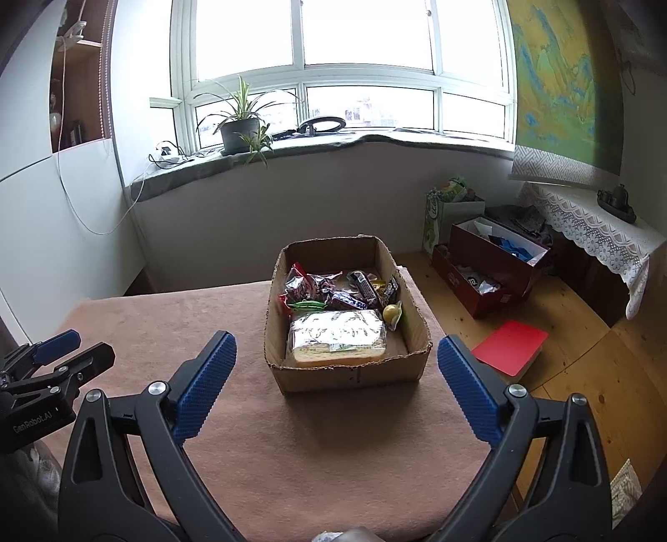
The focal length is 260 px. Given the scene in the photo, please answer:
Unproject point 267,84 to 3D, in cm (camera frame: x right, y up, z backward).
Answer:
(-38.8, 103.5, -118.7)

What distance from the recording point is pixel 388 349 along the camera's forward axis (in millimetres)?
306

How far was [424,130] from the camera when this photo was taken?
141.5cm

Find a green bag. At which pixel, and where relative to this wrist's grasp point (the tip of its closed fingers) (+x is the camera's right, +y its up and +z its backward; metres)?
[442,217], offset (0.363, 0.194, -0.683)

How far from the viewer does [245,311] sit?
15.38 inches

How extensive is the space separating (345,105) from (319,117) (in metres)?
0.35

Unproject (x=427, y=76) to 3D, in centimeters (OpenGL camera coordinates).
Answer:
(59.5, 120.6, -125.5)

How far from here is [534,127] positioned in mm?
725

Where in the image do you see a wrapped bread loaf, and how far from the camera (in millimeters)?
[336,336], 288 millimeters

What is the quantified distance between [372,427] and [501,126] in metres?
2.18

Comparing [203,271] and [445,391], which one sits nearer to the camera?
[445,391]

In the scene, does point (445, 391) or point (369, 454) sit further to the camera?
point (445, 391)

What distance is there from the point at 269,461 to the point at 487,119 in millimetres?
2158

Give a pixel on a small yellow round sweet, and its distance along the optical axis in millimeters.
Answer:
(390, 312), 328 millimeters

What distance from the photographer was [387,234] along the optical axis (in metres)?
0.94

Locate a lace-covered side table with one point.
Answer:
[592,229]

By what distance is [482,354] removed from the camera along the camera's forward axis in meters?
0.52

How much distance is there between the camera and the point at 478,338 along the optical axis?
59.6 cm

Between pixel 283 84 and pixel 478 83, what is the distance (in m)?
1.35

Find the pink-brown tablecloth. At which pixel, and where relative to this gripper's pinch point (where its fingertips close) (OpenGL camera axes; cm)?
(316, 438), offset (-2.0, -13.9, -8.6)

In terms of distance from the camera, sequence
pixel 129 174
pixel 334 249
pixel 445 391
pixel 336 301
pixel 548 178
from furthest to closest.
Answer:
pixel 548 178 → pixel 129 174 → pixel 334 249 → pixel 336 301 → pixel 445 391

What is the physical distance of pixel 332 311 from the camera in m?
0.34

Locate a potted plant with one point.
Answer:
[239, 129]
